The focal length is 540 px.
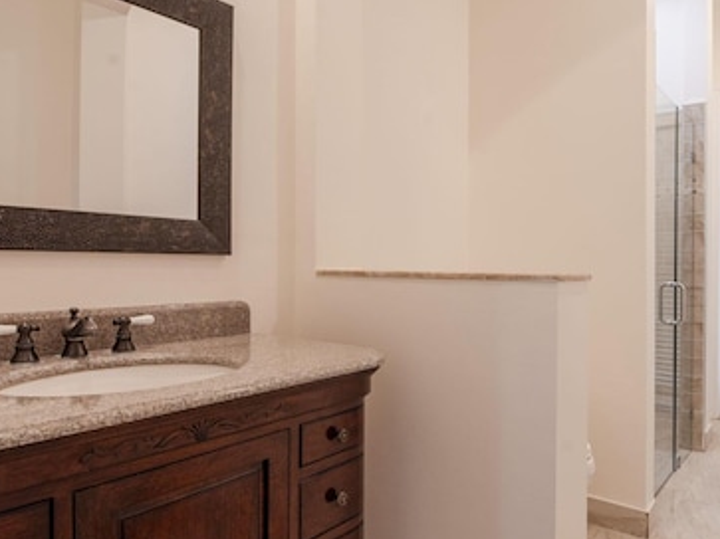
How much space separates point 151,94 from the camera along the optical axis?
161 cm

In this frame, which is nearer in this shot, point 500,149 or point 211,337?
point 211,337

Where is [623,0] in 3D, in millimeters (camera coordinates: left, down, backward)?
(-1158, -1176, -2238)

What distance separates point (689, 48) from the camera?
315 centimetres

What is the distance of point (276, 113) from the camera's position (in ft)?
6.34

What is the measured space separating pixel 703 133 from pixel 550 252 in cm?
153

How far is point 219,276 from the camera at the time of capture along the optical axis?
1775 millimetres

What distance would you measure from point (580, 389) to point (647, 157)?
1.29 m

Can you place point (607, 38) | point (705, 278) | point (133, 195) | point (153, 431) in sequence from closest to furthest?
point (153, 431)
point (133, 195)
point (607, 38)
point (705, 278)

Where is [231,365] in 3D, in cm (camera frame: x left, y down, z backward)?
(31, 23, -134)

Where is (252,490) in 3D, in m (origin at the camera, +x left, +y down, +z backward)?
(0.22, 0.46, -1.15)

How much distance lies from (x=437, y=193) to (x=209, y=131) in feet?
3.96

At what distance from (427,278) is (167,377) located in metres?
0.74

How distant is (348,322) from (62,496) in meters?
0.99

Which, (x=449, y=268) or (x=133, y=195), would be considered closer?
(x=133, y=195)

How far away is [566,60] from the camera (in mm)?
2414

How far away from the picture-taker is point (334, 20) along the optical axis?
1889 millimetres

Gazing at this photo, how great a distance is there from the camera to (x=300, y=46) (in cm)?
187

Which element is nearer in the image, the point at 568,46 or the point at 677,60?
the point at 568,46

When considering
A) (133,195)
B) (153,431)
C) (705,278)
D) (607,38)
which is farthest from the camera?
(705,278)

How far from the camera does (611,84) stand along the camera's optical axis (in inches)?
89.6

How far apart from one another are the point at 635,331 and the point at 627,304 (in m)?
0.12

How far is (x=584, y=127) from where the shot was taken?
7.79 feet
